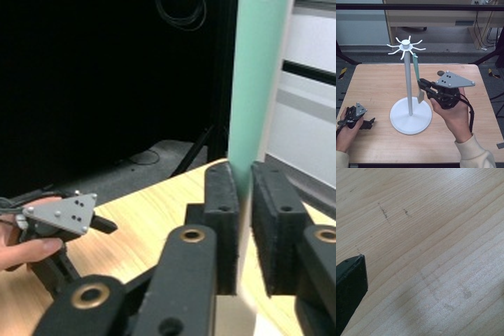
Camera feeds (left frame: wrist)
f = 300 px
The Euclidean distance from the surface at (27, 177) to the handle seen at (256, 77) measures 1.7 m.
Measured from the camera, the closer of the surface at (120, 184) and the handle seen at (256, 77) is the handle seen at (256, 77).
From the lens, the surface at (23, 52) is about 1.3 m away.
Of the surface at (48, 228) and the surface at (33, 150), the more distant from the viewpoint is the surface at (33, 150).
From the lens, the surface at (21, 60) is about 1.3 m away.
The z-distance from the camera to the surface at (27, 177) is 1.6 m.
